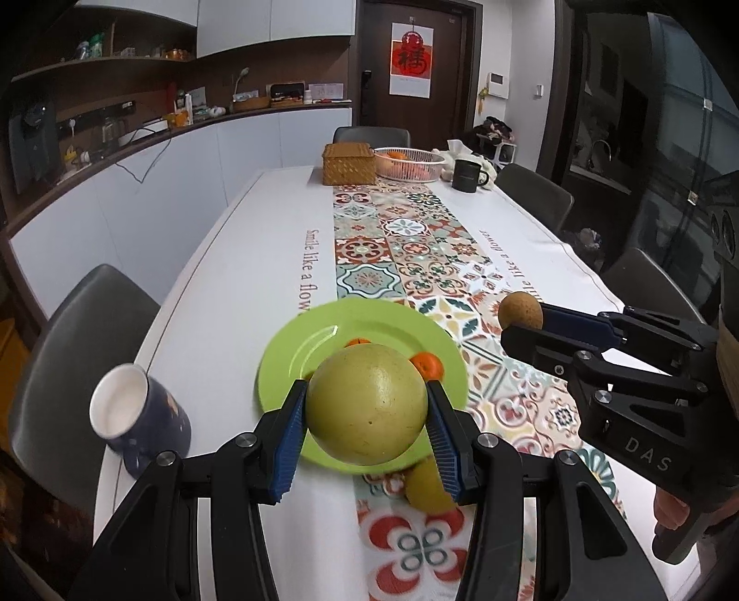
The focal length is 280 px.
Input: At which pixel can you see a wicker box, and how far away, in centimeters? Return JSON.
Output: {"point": [349, 164], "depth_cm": 76}
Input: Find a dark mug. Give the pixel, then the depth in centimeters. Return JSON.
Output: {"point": [138, 421], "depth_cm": 16}
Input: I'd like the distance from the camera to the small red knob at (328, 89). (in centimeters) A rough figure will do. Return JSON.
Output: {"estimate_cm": null}
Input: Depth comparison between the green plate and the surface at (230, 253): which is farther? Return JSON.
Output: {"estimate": "surface at (230, 253)"}
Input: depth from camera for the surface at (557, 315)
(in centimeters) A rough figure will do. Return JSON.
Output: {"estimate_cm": 13}
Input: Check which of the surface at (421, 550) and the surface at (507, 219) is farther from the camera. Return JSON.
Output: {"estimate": "surface at (507, 219)"}
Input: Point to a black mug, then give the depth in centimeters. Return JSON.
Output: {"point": [467, 174], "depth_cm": 78}
